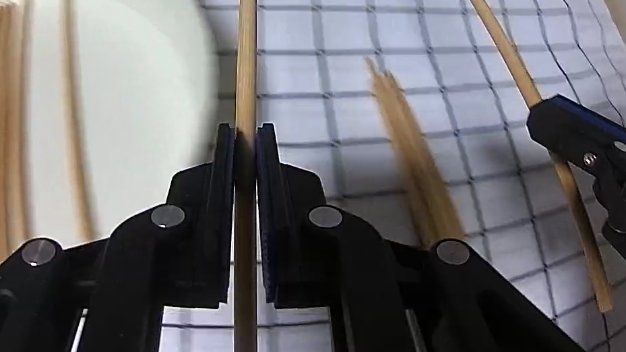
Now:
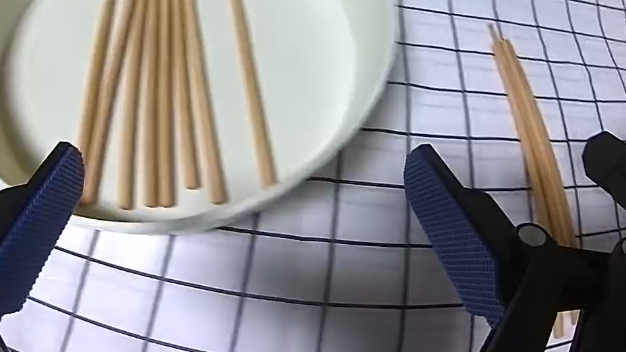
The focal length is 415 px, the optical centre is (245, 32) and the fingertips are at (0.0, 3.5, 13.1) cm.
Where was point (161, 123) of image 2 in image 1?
out of view
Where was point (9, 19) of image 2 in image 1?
out of view
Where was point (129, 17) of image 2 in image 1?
out of view
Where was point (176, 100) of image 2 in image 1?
[11, 184]
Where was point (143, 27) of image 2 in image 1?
out of view
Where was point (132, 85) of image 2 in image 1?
out of view
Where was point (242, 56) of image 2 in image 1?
[73, 130]
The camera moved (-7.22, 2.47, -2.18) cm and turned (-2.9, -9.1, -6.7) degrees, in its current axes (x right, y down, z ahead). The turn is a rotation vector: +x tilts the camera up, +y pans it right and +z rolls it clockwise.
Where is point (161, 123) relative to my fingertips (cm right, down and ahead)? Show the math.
In image 1: out of view, so can't triangulate
Depth ≈ 24.3 cm
Right of the camera ≈ -5.1 cm
Down from the camera ≈ 5.5 cm
From the fingertips = (right, down, depth) − fingertips = (-5.1, 5.5, 24.3) − (0.0, 3.5, 13.1) = (-5.1, 2.0, 11.2) cm
Would closing now pinch that exact spot? no
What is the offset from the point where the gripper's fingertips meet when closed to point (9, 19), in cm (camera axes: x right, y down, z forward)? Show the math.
In image 1: out of view, so can't triangulate
Depth ≈ 29.4 cm
Right of the camera ≈ -18.9 cm
Down from the camera ≈ -1.0 cm
From the fingertips = (right, down, depth) − fingertips = (-18.9, -1.0, 29.4) − (0.0, 3.5, 13.1) = (-18.9, -4.5, 16.3) cm
Would closing now pinch that exact spot? no
